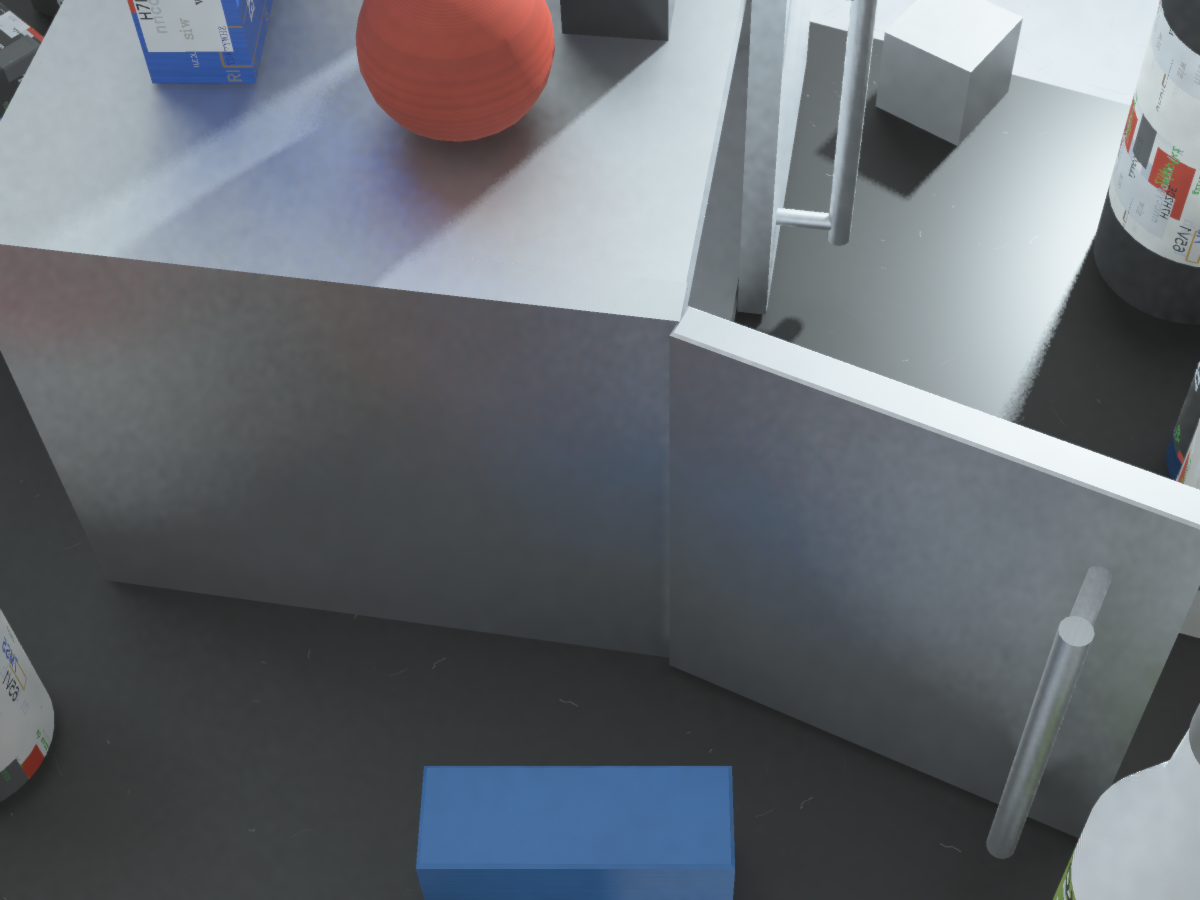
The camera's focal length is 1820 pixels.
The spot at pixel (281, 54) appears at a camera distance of 26.7 inches.
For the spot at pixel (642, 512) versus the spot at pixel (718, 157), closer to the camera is the spot at pixel (642, 512).
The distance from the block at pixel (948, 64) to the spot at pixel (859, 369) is 15.1 inches.
